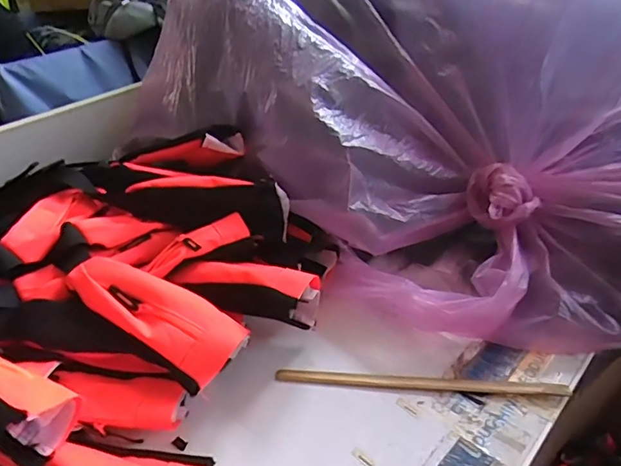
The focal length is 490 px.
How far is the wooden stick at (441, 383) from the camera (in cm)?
58.4
